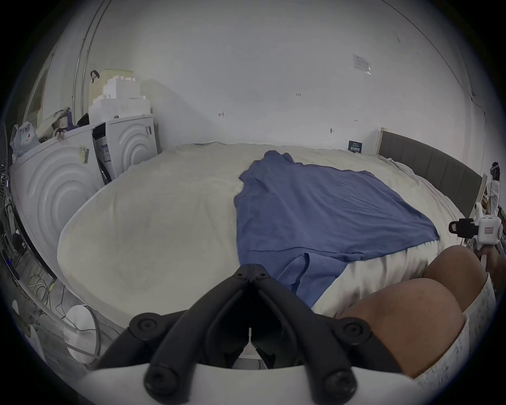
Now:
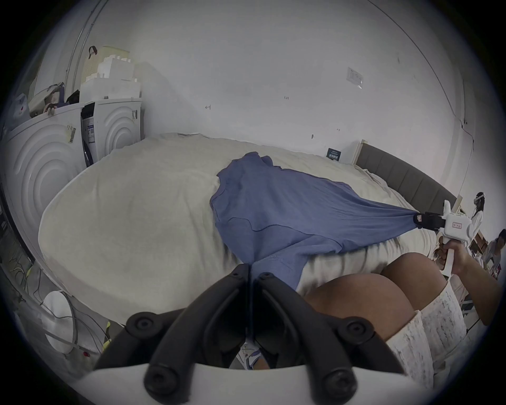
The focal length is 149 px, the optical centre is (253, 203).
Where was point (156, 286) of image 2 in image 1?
[177, 304]
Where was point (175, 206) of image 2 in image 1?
[196, 217]
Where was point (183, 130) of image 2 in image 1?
[199, 140]
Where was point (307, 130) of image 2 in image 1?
[325, 124]
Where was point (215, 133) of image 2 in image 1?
[232, 139]
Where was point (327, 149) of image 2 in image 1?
[348, 142]
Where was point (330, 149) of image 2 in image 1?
[350, 142]
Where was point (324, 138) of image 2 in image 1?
[343, 131]
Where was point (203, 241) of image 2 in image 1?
[227, 252]
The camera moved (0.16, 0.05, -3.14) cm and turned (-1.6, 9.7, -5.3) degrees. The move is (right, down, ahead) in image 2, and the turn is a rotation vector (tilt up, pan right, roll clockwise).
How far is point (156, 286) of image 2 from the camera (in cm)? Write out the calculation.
Same point in image 1: (177, 304)
Lens distortion: too large to triangulate
Depth ~ 18.0 cm
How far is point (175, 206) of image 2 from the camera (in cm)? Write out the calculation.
Same point in image 1: (196, 217)
Lens distortion: too large to triangulate
Depth ~ 33.4 cm
